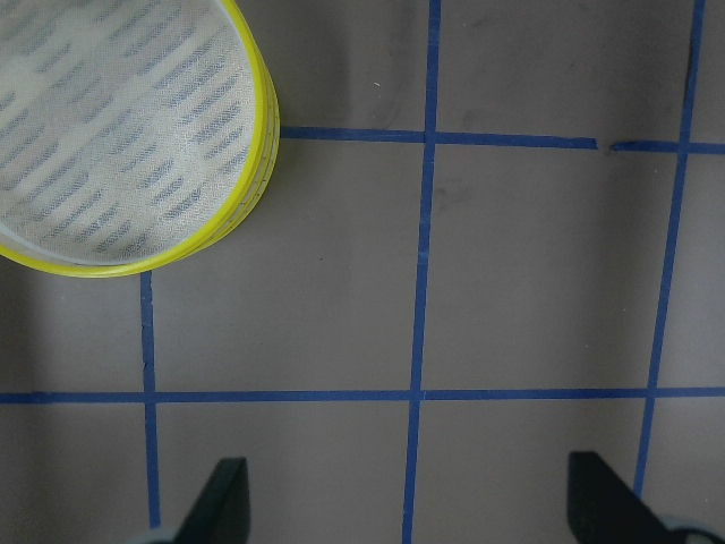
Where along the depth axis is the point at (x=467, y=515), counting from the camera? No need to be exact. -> Somewhere near 52 cm.
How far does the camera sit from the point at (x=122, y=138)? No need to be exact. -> The point at (x=122, y=138) sits about 35 cm away.
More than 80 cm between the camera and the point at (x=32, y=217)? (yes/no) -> no
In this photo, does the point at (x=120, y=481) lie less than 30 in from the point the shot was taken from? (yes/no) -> yes
